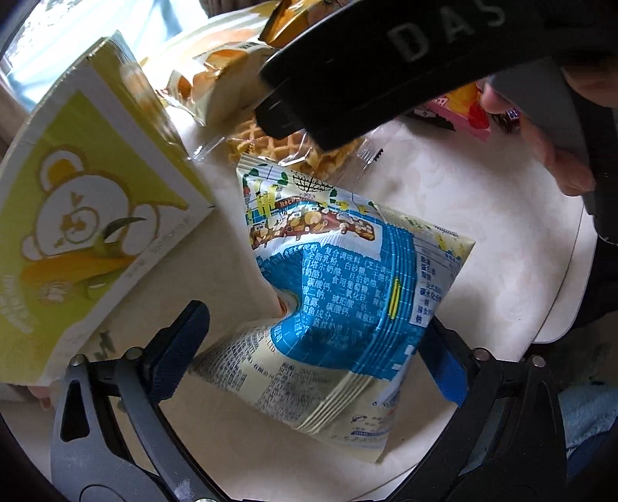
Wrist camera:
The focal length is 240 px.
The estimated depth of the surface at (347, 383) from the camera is 7.2 centimetres.
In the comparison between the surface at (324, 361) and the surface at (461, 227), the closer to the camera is the surface at (324, 361).
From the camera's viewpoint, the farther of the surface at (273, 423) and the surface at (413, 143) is the surface at (413, 143).
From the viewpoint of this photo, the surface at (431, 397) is 11.1 centimetres away.
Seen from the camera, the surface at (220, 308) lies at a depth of 14.7 centimetres.
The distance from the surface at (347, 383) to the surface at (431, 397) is 9.0 centimetres.
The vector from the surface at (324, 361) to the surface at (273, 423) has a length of 9.3 centimetres.
